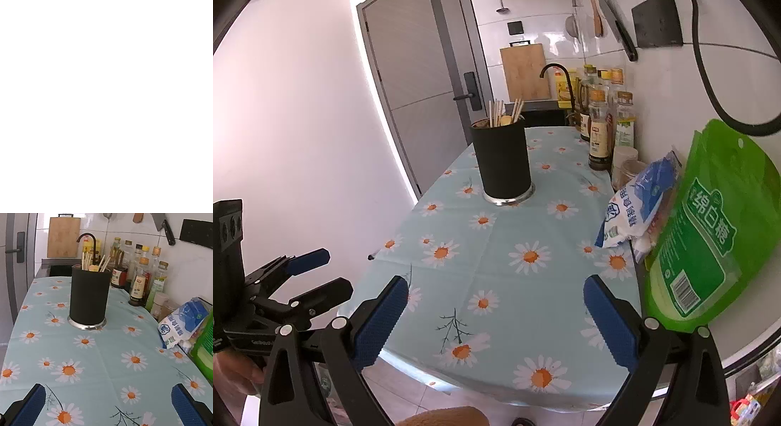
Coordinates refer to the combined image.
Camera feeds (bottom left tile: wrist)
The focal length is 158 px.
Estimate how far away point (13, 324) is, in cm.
139.7
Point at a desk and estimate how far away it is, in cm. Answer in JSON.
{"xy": [98, 375], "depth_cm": 31.4}
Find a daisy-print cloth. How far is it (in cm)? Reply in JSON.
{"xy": [83, 388], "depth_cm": 28.3}
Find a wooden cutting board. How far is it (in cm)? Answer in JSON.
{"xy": [63, 237], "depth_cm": 102.7}
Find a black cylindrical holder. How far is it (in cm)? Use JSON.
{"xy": [89, 296], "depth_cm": 38.7}
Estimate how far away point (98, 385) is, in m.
0.294
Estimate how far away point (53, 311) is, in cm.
49.1
